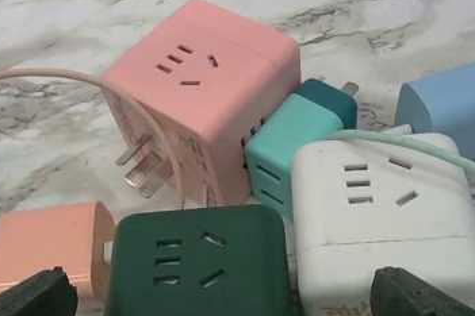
Check the distance from my fingertips to the dark green cube adapter at (199, 305). Give it in centimetres. A rough figure will do. Leave out the unit. Answer: 1
Quick check: the pink cube at (206, 89) or the white cube at (389, 218), which is closer to the claw? Answer: white cube
